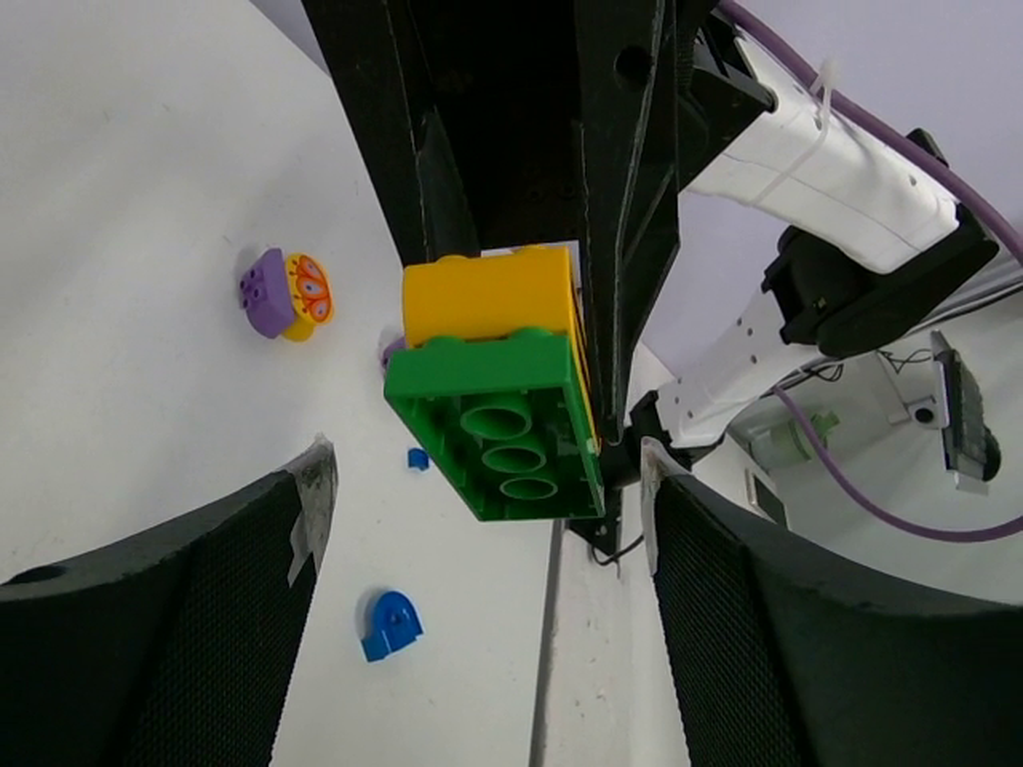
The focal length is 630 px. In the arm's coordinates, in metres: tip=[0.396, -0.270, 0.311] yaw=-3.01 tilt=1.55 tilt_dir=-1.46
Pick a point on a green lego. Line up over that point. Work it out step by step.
Green lego: at (504, 424)
Going straight down, the gripper lands at: (484, 461)
Error right in the image ≈ -0.017 m (measured in the arm's xy plane; from this camera angle, the point appears right of the landing spot)
Error up in the image ≈ -0.010 m (measured in the arm's xy plane; from this camera angle, the point appears above the landing spot)
Image right, in the arm's axes = (cos(yaw), sin(yaw)) = (cos(-3.01), sin(-3.01)) = (-0.991, -0.131)
Image up, in the arm's axes = (-sin(yaw), cos(yaw)) = (0.131, -0.991)
Move = error right × image right + error up × image up = -0.017 × (-0.991, -0.131) + (-0.010) × (0.131, -0.991) = (0.016, 0.012) m
Target = tip + move = (0.396, -0.270) + (0.016, 0.012) = (0.412, -0.258) m
Distance to move = √(0.016² + 0.012²) = 0.02000 m
Already lined up (within 0.02 m)? 0.02000 ≥ 0.02, so no
